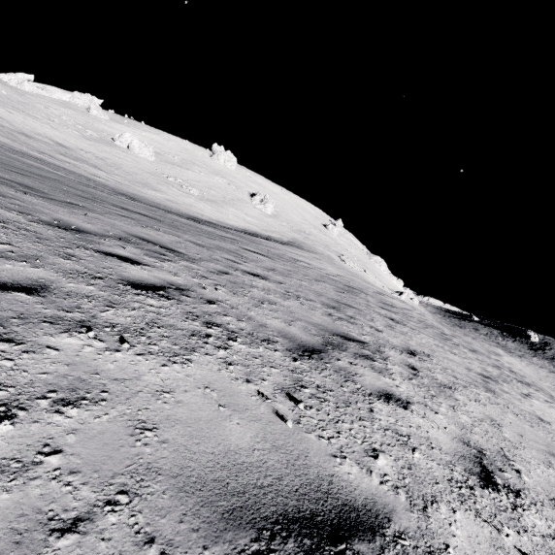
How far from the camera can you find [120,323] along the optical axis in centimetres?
270

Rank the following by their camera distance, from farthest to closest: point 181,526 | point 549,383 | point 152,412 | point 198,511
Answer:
point 549,383 → point 152,412 → point 198,511 → point 181,526

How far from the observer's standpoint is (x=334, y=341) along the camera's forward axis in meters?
5.06

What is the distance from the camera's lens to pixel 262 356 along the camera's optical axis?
329 cm

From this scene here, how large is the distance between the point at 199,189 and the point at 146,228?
47800 millimetres

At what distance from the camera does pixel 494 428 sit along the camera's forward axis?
4576mm

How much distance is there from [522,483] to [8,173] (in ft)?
40.8

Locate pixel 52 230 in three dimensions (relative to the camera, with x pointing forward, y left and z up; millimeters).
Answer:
(4428, 3183, 663)

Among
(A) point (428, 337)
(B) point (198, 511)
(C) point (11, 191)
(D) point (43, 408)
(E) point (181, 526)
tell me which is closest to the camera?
(E) point (181, 526)

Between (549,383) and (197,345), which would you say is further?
(549,383)

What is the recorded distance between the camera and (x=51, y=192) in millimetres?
7968

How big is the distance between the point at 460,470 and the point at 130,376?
2993 millimetres

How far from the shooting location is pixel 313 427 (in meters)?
2.43

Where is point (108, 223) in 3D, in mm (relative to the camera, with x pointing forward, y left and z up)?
(6492, 3521, 1115)

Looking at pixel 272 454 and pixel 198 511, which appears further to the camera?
pixel 272 454

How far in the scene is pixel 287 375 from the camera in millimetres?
3119

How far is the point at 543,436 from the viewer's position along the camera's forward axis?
219 inches

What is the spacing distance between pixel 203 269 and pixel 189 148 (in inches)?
3053

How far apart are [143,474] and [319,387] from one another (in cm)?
201

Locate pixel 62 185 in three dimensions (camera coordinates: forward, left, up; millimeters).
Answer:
(10861, 7464, 3177)

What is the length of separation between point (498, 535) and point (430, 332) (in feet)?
37.9

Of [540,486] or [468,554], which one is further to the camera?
[540,486]

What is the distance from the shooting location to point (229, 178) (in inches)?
2790
